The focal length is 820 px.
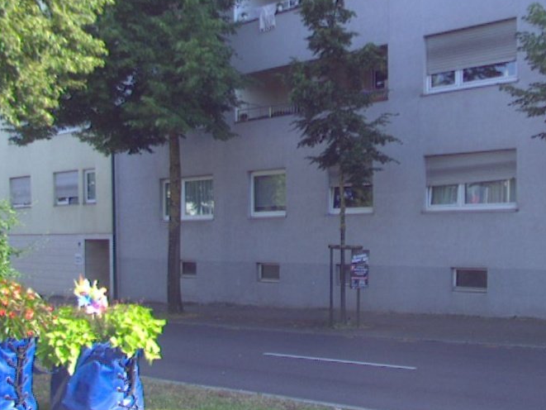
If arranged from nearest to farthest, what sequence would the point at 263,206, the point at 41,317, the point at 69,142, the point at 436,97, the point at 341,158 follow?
1. the point at 41,317
2. the point at 341,158
3. the point at 436,97
4. the point at 263,206
5. the point at 69,142

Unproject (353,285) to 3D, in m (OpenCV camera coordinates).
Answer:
(1.75, 1.72, 17.85)

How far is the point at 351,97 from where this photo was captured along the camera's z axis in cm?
1802

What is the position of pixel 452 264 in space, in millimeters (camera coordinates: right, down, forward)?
(4131, 1325, 18805)

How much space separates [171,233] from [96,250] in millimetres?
9126

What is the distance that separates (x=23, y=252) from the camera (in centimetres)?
775

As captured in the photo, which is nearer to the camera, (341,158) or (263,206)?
(341,158)

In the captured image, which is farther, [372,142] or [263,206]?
[263,206]

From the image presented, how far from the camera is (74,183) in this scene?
31.0 meters

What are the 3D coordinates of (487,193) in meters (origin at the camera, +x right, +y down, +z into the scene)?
(4.88, -0.24, 18.58)

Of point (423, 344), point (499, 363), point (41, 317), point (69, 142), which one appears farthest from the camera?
point (69, 142)

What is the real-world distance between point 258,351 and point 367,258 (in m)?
5.08

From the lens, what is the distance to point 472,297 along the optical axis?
60.3 feet

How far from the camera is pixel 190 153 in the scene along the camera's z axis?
84.5 feet

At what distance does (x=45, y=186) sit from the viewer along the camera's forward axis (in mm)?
32591

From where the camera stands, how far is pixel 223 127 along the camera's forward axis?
21.5m

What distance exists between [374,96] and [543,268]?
6.12 metres

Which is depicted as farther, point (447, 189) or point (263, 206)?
point (263, 206)

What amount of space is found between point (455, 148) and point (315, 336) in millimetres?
5383

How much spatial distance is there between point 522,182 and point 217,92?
7.11 meters

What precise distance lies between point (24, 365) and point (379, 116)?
15489 mm

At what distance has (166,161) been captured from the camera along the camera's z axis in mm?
26596

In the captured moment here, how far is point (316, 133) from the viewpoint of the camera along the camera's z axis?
703 inches
